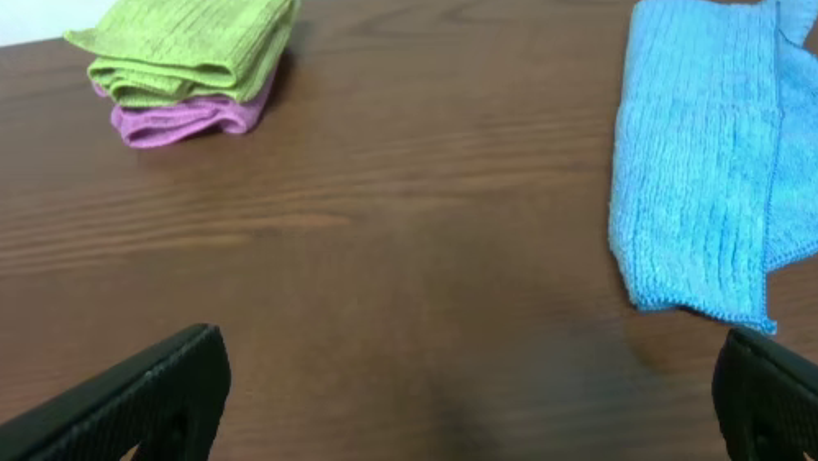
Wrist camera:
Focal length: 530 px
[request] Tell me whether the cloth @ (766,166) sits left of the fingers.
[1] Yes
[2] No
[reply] 2
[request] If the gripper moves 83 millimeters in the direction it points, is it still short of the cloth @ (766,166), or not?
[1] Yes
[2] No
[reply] 1
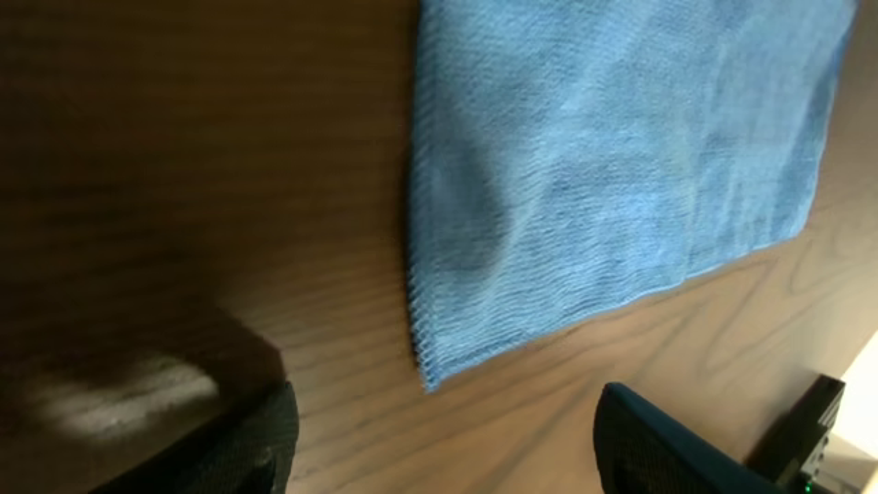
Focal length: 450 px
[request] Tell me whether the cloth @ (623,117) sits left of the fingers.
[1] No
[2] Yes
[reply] 1
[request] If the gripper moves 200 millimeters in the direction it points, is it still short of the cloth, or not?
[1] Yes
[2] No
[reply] 2
